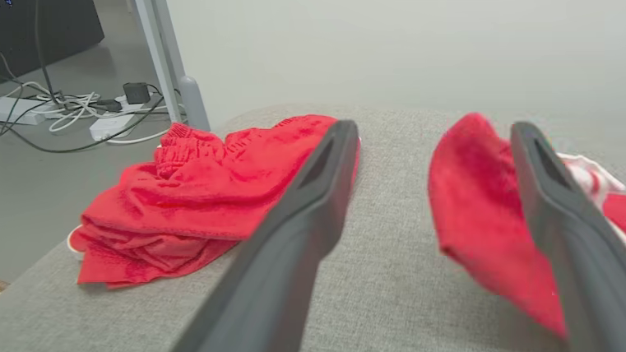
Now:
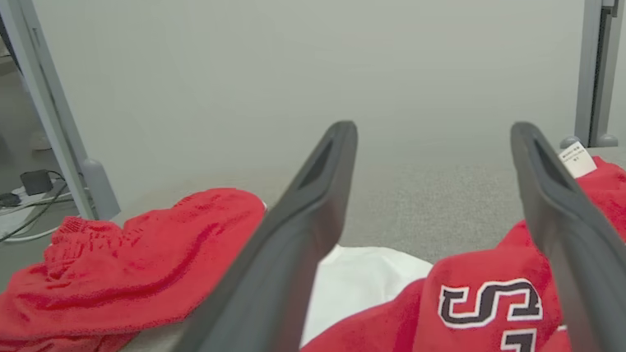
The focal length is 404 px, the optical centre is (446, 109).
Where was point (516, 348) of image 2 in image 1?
out of view
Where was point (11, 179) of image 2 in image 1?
[114, 88]
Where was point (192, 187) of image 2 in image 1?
[286, 112]
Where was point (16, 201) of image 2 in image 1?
[118, 108]
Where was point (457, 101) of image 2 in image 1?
[547, 64]
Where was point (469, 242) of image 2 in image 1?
hidden
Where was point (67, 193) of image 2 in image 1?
[162, 106]
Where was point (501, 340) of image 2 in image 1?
out of view
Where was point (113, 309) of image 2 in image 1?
[219, 215]
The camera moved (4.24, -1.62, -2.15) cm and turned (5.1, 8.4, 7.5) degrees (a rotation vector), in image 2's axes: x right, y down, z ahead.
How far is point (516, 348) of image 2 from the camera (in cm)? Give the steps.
Same point in image 1: out of view, so can't triangulate
Estimated depth ≈ 20.9 cm
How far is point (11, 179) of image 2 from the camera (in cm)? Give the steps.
Same point in image 1: (114, 88)
Lens distortion: too large to triangulate
Estimated depth ≈ 120.4 cm
